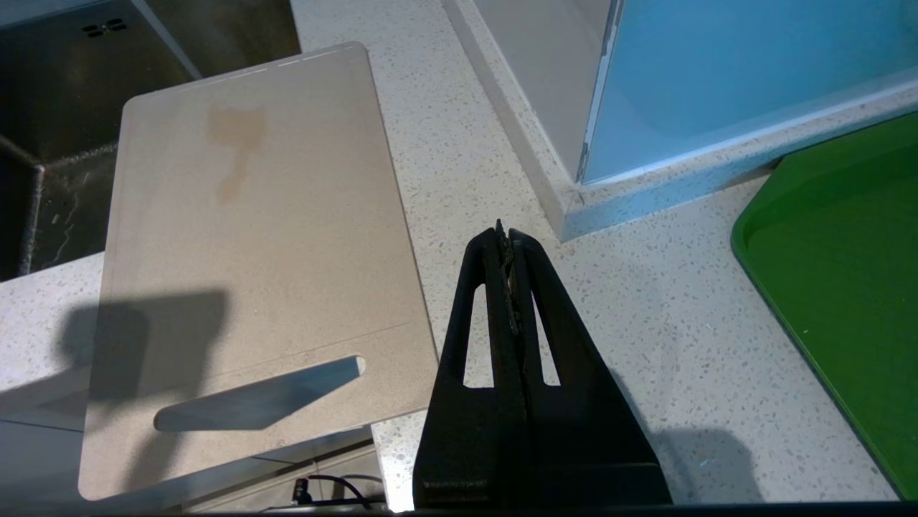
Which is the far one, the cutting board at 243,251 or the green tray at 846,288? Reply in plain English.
Of the cutting board at 243,251 and the green tray at 846,288, the one farther from the camera is the cutting board.
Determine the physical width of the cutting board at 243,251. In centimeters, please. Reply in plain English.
The cutting board at 243,251 is roughly 25.7 cm across.
